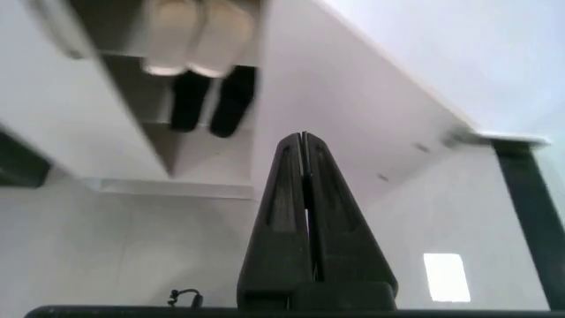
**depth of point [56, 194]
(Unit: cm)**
About 105.8cm.

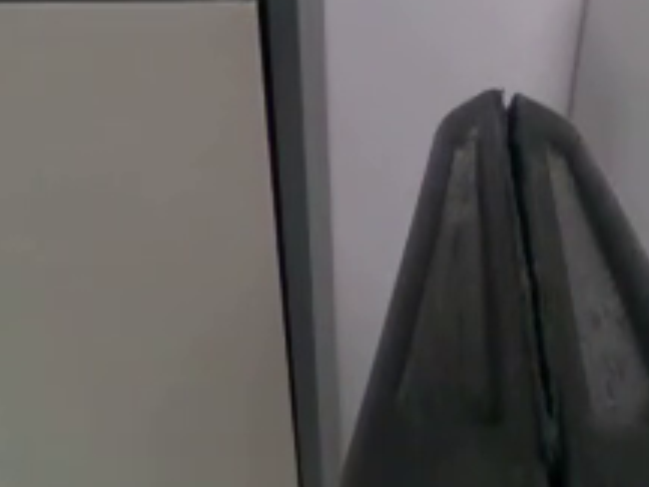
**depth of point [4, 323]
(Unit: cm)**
About 47.8cm.

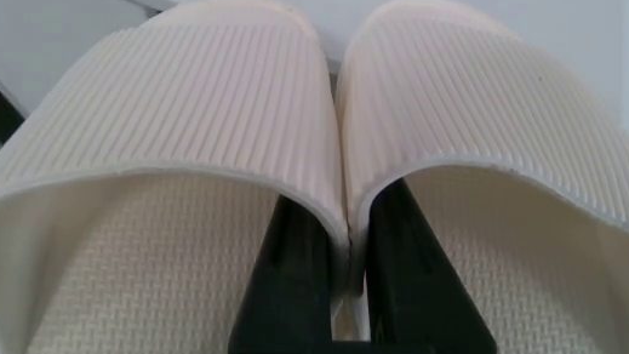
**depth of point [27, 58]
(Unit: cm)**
About 39.4cm.

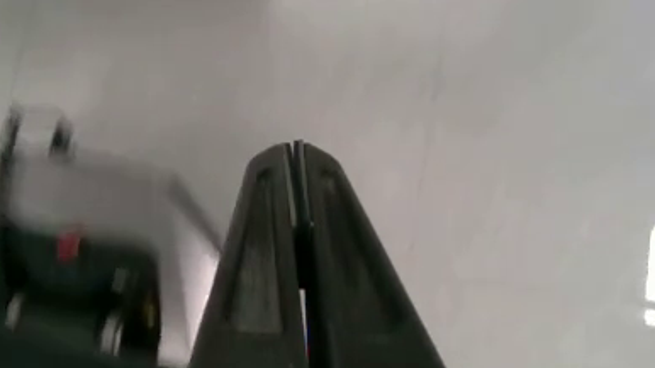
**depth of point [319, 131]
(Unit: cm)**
About 100.9cm.

